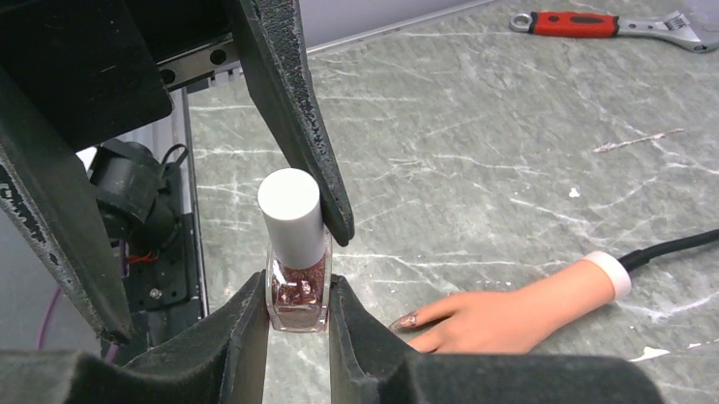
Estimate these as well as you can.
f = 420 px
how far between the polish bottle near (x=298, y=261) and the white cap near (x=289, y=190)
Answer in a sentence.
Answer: The distance is about 25mm.
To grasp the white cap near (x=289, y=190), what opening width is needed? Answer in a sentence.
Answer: It measures about 14mm.
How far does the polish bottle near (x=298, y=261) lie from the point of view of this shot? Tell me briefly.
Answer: Roughly 122mm from the viewpoint.
